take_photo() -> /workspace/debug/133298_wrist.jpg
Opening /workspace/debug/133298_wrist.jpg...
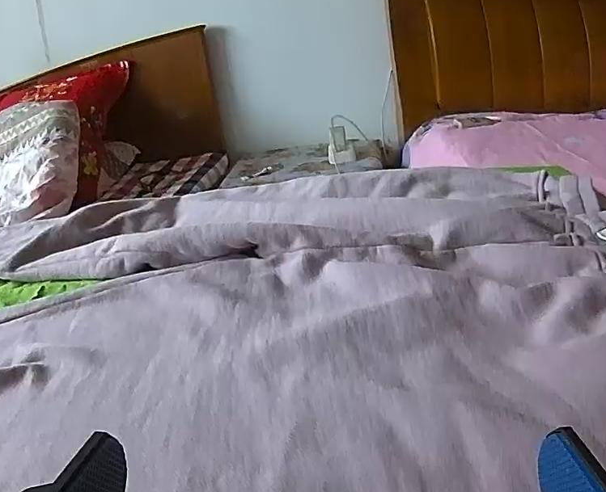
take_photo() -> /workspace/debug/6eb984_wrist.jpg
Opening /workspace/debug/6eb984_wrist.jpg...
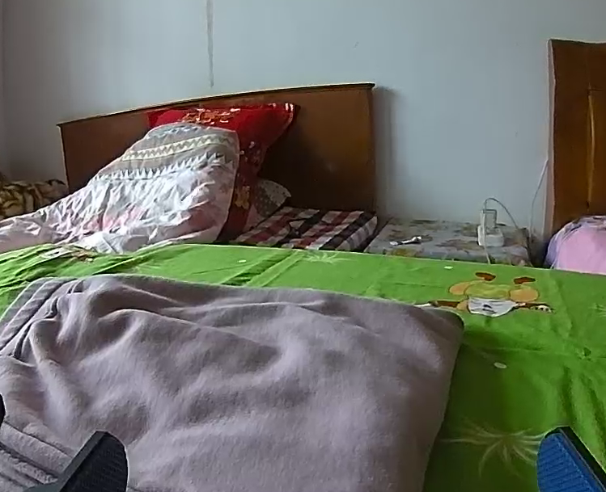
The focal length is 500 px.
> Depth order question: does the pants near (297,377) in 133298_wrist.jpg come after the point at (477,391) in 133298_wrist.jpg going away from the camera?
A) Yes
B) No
A)
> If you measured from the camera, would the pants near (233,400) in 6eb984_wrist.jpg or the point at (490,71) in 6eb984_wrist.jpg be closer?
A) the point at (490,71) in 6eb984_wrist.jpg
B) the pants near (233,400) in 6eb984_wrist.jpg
B)
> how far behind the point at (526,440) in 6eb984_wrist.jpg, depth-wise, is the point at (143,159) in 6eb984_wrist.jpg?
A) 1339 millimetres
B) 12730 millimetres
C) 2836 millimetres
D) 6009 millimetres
A)
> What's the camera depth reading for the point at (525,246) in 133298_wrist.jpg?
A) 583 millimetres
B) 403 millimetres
B)
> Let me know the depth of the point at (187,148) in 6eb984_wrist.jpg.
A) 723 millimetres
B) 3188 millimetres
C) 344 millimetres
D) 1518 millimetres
D)
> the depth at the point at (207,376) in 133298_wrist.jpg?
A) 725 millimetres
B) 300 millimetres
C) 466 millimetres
B)
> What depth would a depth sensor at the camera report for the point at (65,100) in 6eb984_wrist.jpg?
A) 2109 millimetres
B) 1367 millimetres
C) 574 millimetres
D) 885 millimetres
A)
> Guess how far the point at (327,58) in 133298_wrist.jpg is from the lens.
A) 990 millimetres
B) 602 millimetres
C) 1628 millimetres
C)
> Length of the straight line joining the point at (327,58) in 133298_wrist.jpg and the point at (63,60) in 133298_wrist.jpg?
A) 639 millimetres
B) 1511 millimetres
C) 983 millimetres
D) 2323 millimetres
C)
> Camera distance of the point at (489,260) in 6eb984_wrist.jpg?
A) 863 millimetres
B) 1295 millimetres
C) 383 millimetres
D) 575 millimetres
B)
